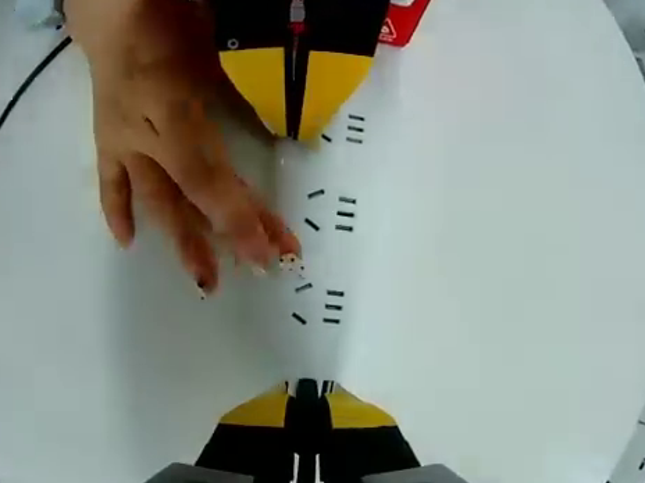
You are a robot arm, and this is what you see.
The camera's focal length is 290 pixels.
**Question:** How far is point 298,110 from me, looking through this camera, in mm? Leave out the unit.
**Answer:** 103

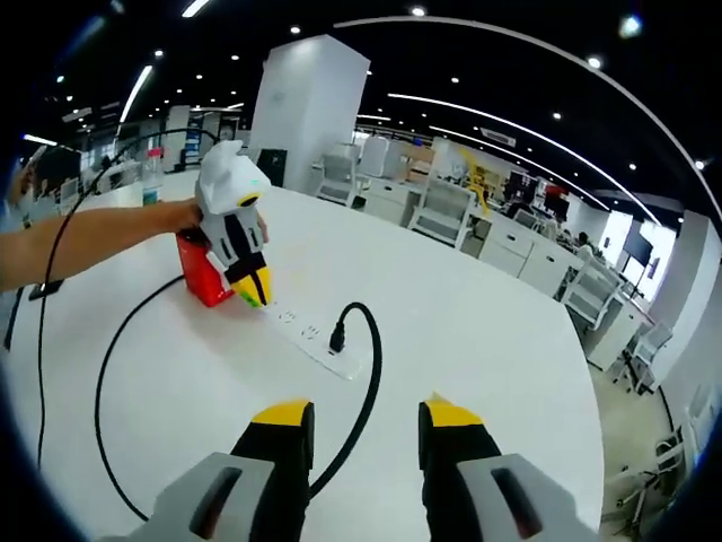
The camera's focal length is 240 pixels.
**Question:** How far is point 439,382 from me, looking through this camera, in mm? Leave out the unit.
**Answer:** 276

